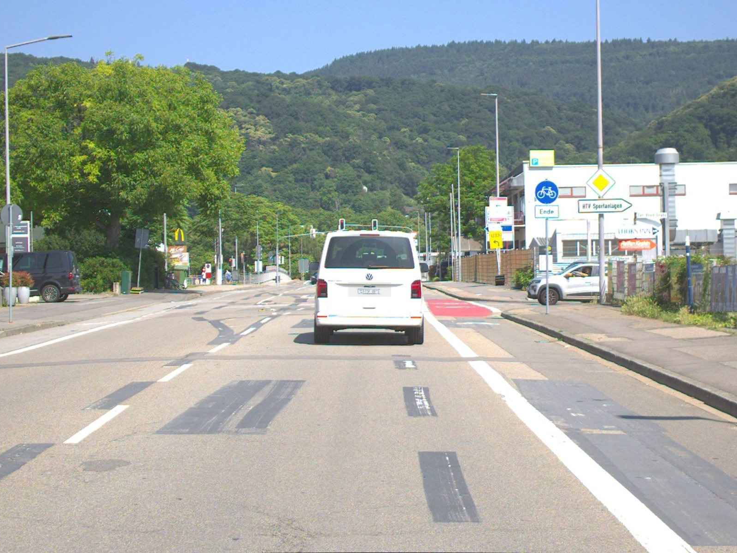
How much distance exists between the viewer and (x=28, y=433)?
1375 centimetres

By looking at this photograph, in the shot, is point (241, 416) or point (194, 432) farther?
point (241, 416)

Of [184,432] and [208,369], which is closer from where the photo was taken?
[184,432]

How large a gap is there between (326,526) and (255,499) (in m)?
1.17

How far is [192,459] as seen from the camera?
12246 millimetres

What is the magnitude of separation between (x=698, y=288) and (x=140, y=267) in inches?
1783

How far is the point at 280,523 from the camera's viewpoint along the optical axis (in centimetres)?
921

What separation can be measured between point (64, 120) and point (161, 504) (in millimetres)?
66745

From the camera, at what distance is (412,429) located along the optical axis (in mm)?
14109

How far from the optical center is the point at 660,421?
49.7ft

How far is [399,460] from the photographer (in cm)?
1213

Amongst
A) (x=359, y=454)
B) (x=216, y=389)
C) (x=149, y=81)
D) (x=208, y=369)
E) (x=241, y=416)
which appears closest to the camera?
(x=359, y=454)

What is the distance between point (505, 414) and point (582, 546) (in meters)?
7.04

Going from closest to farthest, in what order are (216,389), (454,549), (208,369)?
(454,549) → (216,389) → (208,369)

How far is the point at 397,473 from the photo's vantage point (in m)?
11.3

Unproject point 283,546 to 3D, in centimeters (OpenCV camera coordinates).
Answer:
(-46, 145, 851)

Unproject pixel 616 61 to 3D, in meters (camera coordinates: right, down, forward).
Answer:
(6.72, -5.79, 42.75)

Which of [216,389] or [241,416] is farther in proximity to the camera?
[216,389]

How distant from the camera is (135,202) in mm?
75723

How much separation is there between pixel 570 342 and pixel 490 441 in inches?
615

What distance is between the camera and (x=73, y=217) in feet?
246

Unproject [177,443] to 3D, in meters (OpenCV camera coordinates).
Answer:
(-1.59, 1.38, 13.14)

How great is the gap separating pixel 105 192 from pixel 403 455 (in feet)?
211
